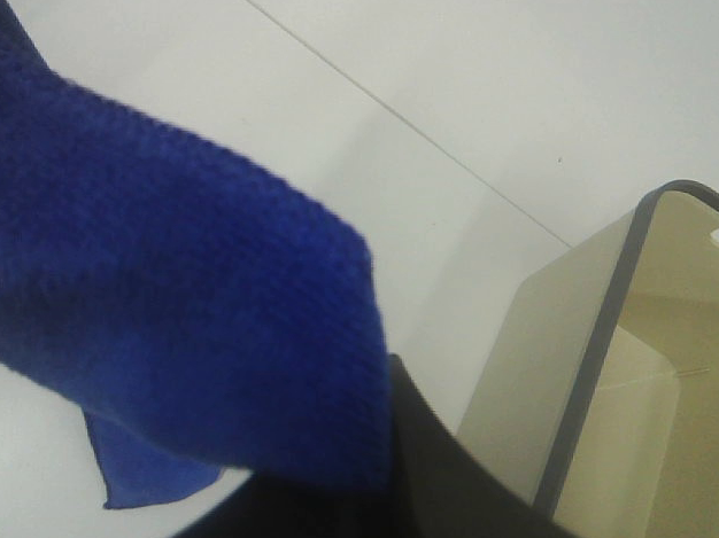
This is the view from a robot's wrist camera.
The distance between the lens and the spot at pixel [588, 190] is 68.3 cm.
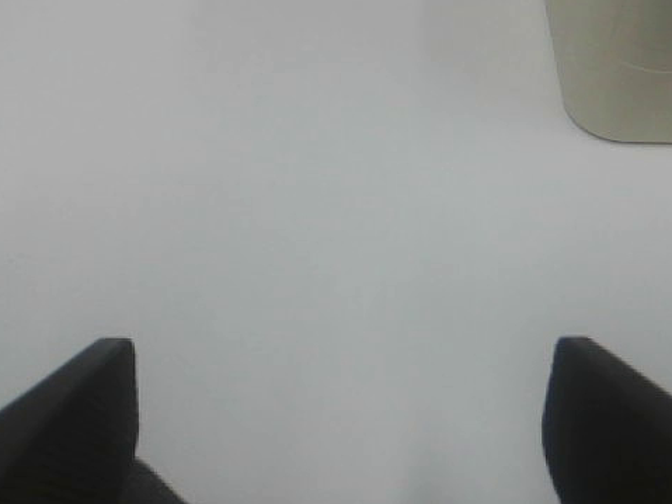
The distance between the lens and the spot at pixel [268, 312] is 35.4 cm.
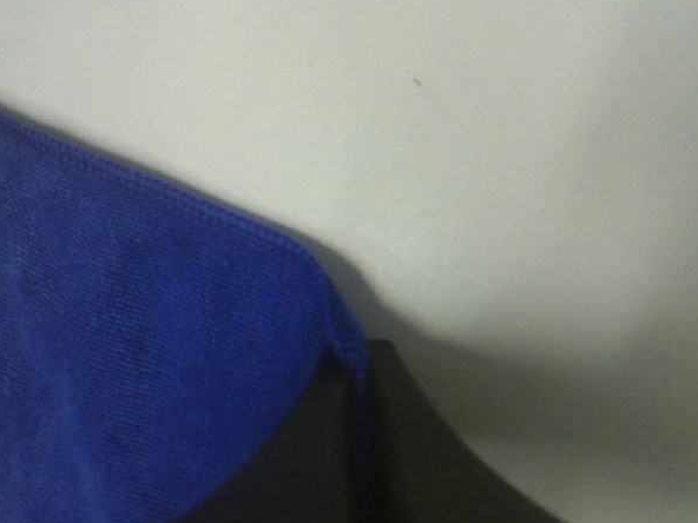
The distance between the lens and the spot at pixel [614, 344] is 10.7 cm.
